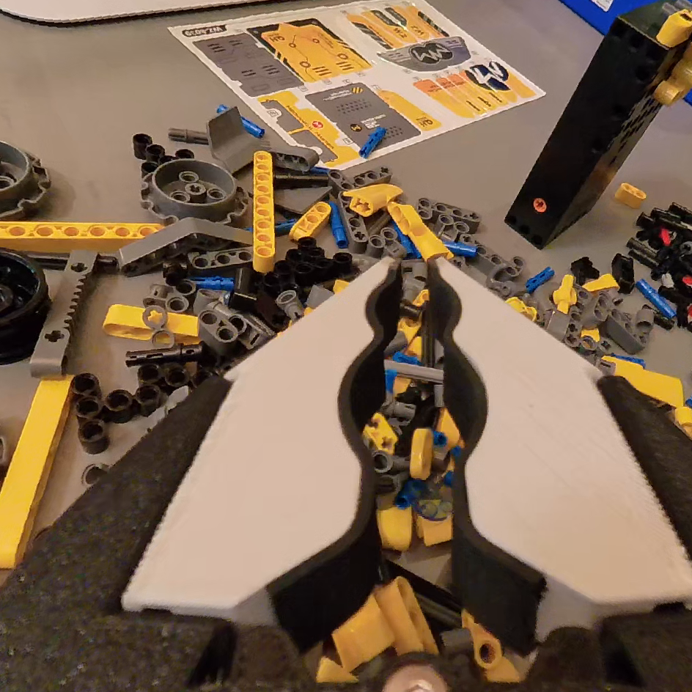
what is distance of the spot at pixel (x=472, y=485) to the camera
I need it in cm.
7.6
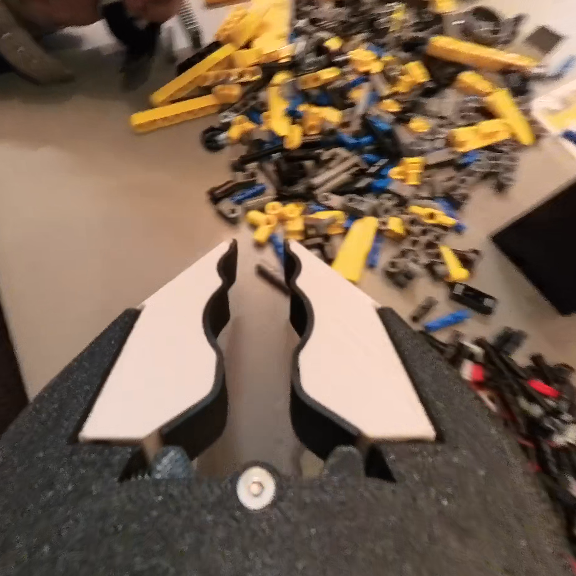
what is distance of the spot at pixel (x=370, y=489) to the camera
I need it in cm.
5.4
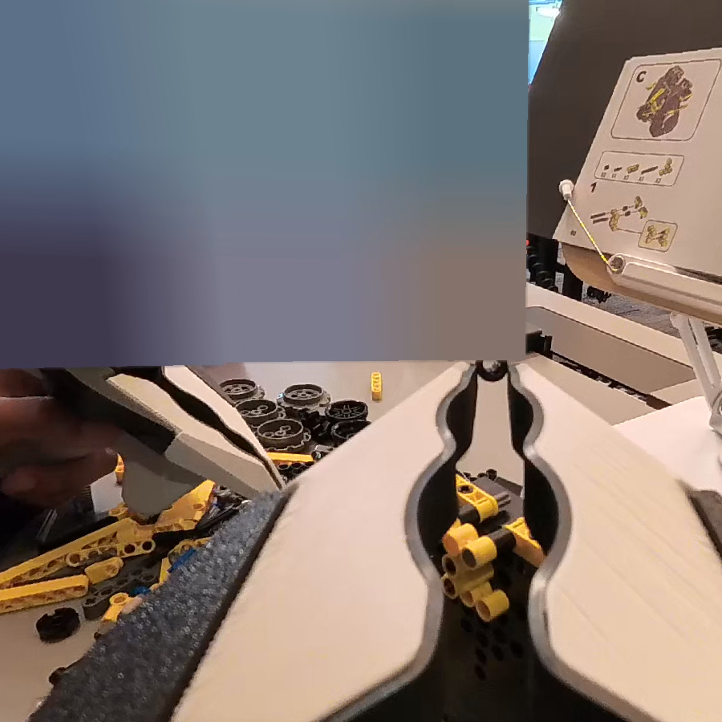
what is distance of the spot at pixel (x=130, y=562) to the camera
I need it in cm.
35.5
